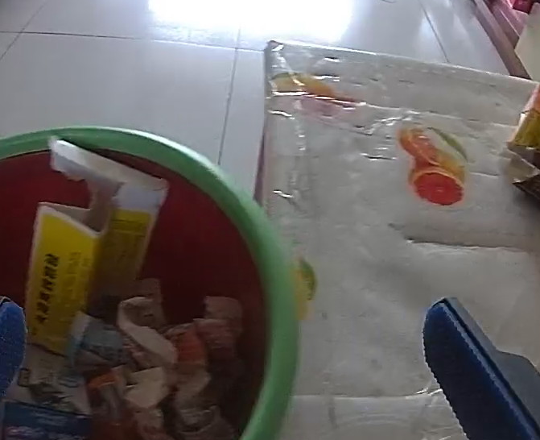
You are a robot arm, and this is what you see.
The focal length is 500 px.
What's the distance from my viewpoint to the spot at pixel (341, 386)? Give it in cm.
Roughly 22.6 cm.
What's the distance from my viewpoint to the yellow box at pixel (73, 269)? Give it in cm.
Roughly 26.1 cm.
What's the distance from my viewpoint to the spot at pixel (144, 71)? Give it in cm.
Roughly 107.4 cm.
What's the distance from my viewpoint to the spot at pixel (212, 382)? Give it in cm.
Roughly 23.2 cm.
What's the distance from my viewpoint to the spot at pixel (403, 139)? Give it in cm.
Roughly 34.6 cm.
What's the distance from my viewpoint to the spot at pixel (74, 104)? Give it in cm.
Roughly 97.1 cm.
